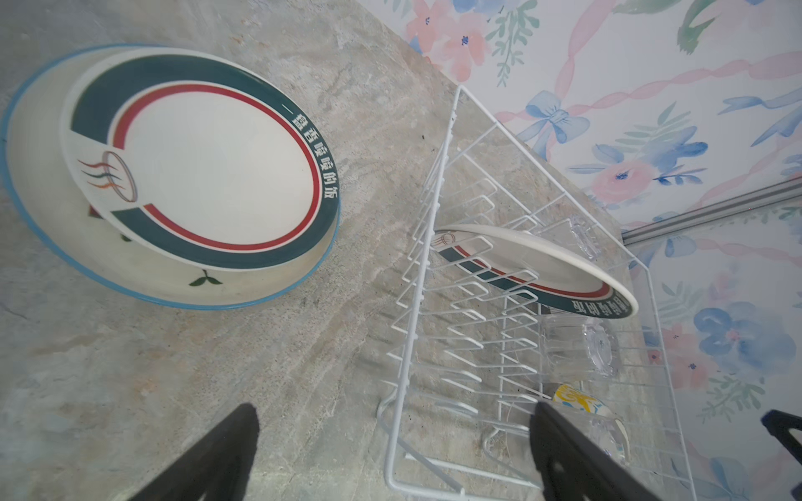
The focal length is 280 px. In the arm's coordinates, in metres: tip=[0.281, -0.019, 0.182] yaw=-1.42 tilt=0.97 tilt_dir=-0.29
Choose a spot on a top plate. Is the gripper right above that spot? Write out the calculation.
Top plate: at (208, 173)
Where the gripper would land: (279, 392)
Gap right in the picture ≈ -0.082 m
Gap up in the picture ≈ 0.155 m
Picture right, in the arm's axes = (cos(yaw), sin(yaw)) = (cos(-1.42), sin(-1.42)) = (0.150, -0.989)
Picture up, in the arm's axes = (-sin(yaw), cos(yaw)) = (0.989, 0.150)
Move = gap right × picture right + gap up × picture up = -0.082 × (0.150, -0.989) + 0.155 × (0.989, 0.150) = (0.141, 0.104) m
Goal = tip + move = (0.281, -0.019) + (0.141, 0.104) = (0.422, 0.085) m
Distance to move = √(0.141² + 0.104²) = 0.175 m
Lined up (within 0.02 m)? 0.175 ≥ 0.02, so no
